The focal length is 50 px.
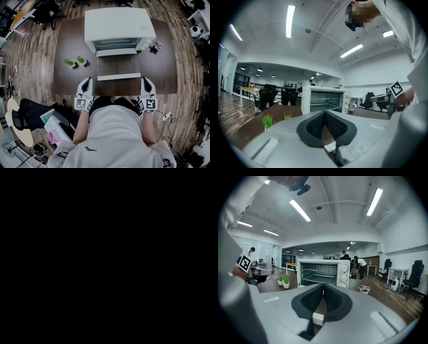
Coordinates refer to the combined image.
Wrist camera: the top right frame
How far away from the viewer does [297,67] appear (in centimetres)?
243.4

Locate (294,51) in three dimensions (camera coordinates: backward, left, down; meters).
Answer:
(-2.284, 1.722, -1.918)

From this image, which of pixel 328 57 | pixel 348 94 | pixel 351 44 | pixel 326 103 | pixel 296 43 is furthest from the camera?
pixel 328 57

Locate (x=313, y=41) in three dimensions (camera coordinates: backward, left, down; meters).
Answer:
(-2.060, 0.546, -2.261)

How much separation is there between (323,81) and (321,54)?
310.1cm

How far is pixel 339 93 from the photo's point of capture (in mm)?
490

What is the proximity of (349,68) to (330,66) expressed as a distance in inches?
54.00

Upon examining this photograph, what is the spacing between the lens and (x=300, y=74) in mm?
4323

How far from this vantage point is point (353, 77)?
9.784 ft

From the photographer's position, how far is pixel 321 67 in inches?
123.28

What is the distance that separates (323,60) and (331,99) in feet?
10.60

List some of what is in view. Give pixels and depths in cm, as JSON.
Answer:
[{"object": "oven", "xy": [323, 100], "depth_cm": 60.4}]

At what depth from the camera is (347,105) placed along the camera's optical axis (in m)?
0.45

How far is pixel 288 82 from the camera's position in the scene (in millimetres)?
3967

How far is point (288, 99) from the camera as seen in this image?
137.5 centimetres

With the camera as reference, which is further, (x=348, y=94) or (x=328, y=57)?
(x=328, y=57)

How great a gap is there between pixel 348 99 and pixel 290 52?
3.36m

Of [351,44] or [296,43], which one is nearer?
[351,44]
